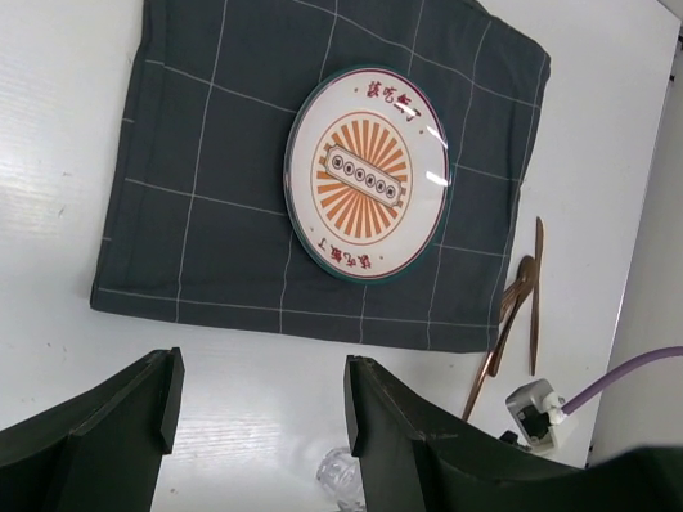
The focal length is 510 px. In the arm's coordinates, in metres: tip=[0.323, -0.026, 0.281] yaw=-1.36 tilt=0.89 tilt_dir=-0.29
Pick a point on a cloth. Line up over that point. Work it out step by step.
Cloth: pixel (201, 248)
Spot straight below the gripper: (92, 288)
Error right in the image ≈ 0.088 m
Error up in the image ≈ 0.029 m
Image right, in the arm's axes = (cos(yaw), sin(yaw)) = (cos(-1.36), sin(-1.36)) = (0.209, -0.978)
Image up, in the arm's axes = (-sin(yaw), cos(yaw)) = (0.978, 0.209)
Move = error right × image right + error up × image up = 0.088 × (0.209, -0.978) + 0.029 × (0.978, 0.209) = (0.047, -0.080) m
Goal = tip + move = (0.323, -0.026) + (0.047, -0.080) = (0.370, -0.106) m
Distance to move = √(0.047² + (-0.080)²) = 0.093 m
Lined up before the move (within 0.02 m)? 0.093 ≥ 0.02, so no
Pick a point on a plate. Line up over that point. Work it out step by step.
Plate: pixel (367, 149)
Spot straight below the gripper: (92, 288)
Error right in the image ≈ 0.254 m
Error up in the image ≈ 0.123 m
Image right, in the arm's axes = (cos(yaw), sin(yaw)) = (cos(-1.36), sin(-1.36)) = (0.209, -0.978)
Image up, in the arm's axes = (-sin(yaw), cos(yaw)) = (0.978, 0.209)
Move = error right × image right + error up × image up = 0.254 × (0.209, -0.978) + 0.123 × (0.978, 0.209) = (0.173, -0.223) m
Goal = tip + move = (0.323, -0.026) + (0.173, -0.223) = (0.496, -0.249) m
Distance to move = √(0.173² + (-0.223)²) = 0.282 m
Lined up before the move (within 0.02 m)? 0.282 ≥ 0.02, so no
